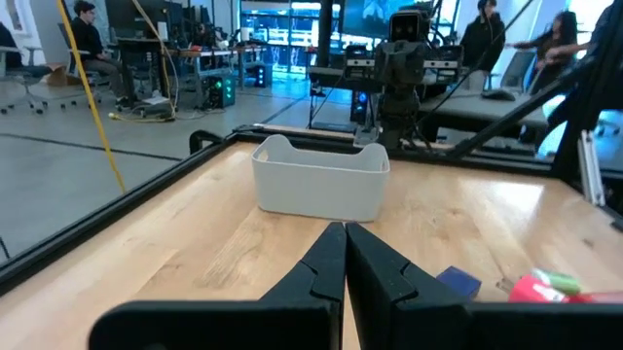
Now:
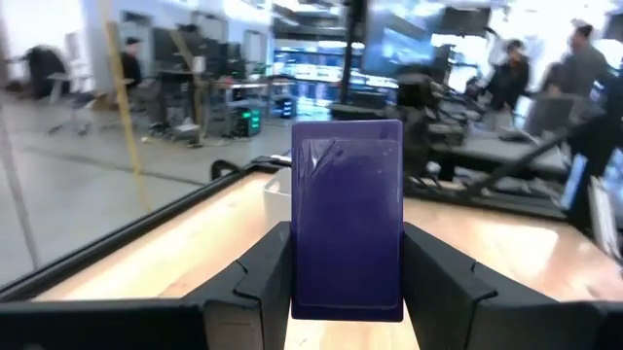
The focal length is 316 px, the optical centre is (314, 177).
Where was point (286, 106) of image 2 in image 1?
[260, 74]
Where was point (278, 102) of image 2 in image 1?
[251, 70]
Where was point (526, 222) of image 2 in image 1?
[515, 178]
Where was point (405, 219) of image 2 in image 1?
[397, 183]
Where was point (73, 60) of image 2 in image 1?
[18, 30]
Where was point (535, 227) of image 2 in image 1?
[525, 182]
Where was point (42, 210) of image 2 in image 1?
[5, 196]
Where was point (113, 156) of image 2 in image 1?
[78, 134]
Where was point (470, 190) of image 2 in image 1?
[460, 149]
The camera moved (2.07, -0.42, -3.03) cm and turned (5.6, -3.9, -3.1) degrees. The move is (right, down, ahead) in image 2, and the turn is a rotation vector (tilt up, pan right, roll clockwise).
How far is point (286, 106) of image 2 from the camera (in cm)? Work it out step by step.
Match in image 1: (260, 74)
Lens distortion: small
Without the rotation = (260, 74) rotated by (-5.6, 3.9, 3.1) degrees = (288, 106)
Parallax in x = 288 - 286 = 2 px, too small to triangulate
Estimated depth ≈ 493.7 cm
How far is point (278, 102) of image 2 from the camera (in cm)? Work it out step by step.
Match in image 1: (251, 70)
Lens distortion: small
Without the rotation = (251, 70) rotated by (-5.6, 3.9, 3.1) degrees = (279, 102)
Parallax in x = 279 - 278 = 1 px, too small to triangulate
Estimated depth ≈ 491.4 cm
